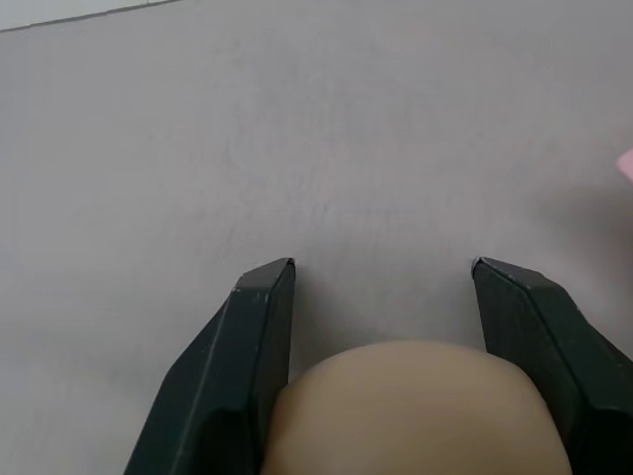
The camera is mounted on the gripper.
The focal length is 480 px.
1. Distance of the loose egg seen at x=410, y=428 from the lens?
about 2.4 inches
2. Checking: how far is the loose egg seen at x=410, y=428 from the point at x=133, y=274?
about 2.9 inches
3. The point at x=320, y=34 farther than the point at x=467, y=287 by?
about 1.7 inches
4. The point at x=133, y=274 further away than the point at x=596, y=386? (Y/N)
Y
